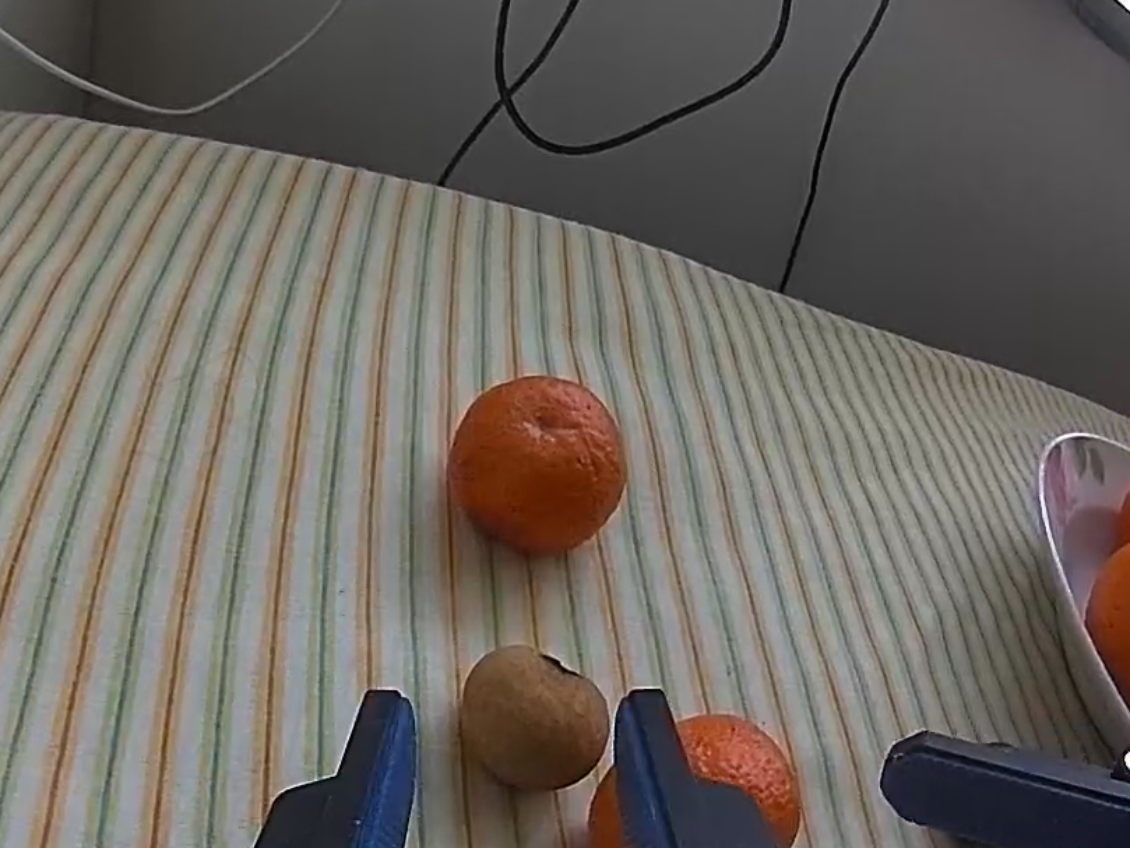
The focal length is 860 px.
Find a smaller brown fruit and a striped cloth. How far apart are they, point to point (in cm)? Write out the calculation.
Smaller brown fruit: pixel (535, 722), depth ≈ 14.6 cm
Striped cloth: pixel (39, 545), depth ≈ 15.3 cm
Offset in the image plane ≈ 10.3 cm
Depth offset = 15.3 - 14.6 = 0.7 cm
Total distance = sqrt(offset in the image plane^2 + depth offset^2) = sqrt(10.3^2 + 0.7^2) = 10.3 cm
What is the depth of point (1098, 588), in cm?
20.4
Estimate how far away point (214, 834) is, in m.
0.128
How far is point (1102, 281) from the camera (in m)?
0.472
